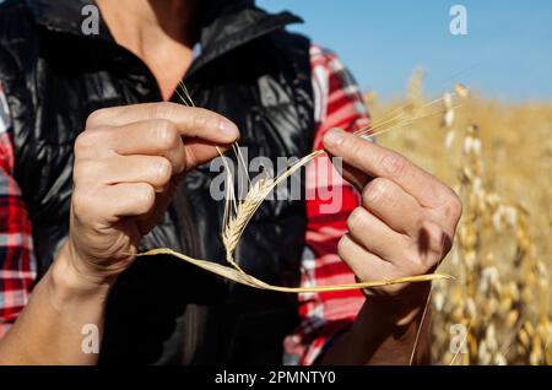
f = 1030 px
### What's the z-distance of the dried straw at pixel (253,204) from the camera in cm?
About 61.2 centimeters.

